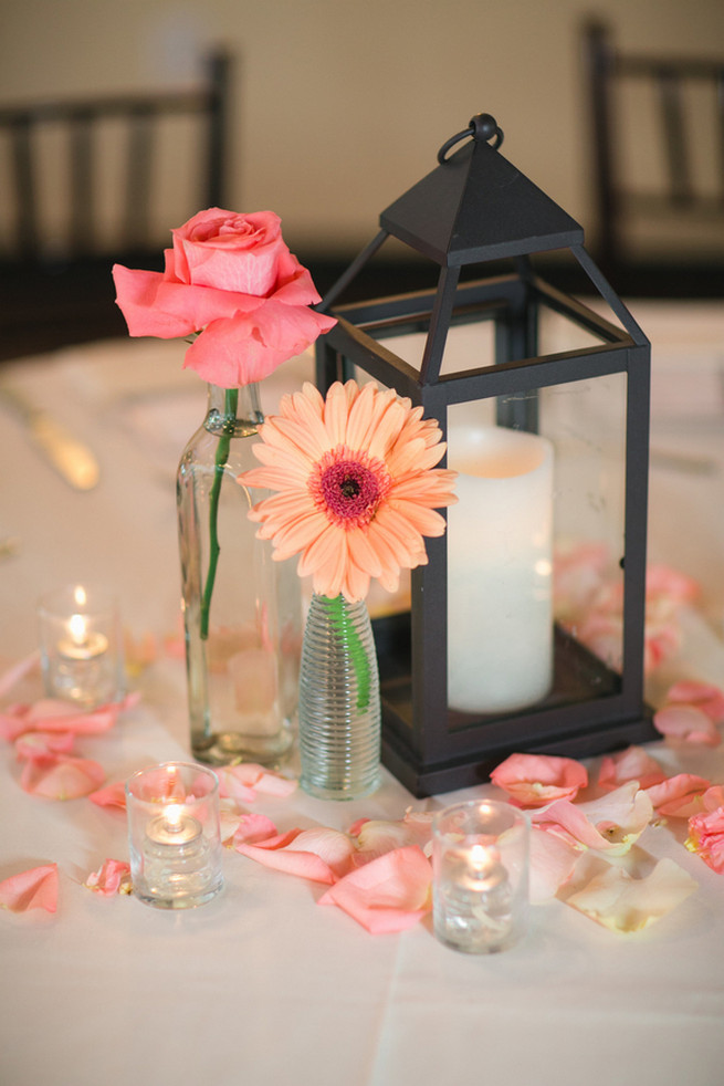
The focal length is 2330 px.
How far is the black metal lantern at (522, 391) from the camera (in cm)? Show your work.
Edges: (479, 113), (591, 755)
Actual size ≈ 34.5 cm
Apparent size = √((591 − 479)² + (755 − 113)²) = 652 px
Depth = focal length × actual size / apparent size = 2330 × 34.5 / 652 = 123.3 cm
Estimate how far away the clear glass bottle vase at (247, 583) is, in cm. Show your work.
Edges: (243, 386), (264, 765)
Actual size ≈ 20.2 cm
Apparent size = √((264 − 243)² + (765 − 386)²) = 380 px
Depth = focal length × actual size / apparent size = 2330 × 20.2 / 380 = 123.9 cm
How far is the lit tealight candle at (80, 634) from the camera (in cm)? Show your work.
Edges: (57, 642), (109, 642)
Actual size ≈ 2.9 cm
Apparent size = 109 − 57 = 52 px
Depth = focal length × actual size / apparent size = 2330 × 2.9 / 52 = 129.9 cm
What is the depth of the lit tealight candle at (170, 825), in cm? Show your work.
Edges: (145, 828), (202, 828)
Actual size ≈ 2.8 cm
Apparent size = 202 − 145 = 57 px
Depth = focal length × actual size / apparent size = 2330 × 2.8 / 57 = 114.5 cm
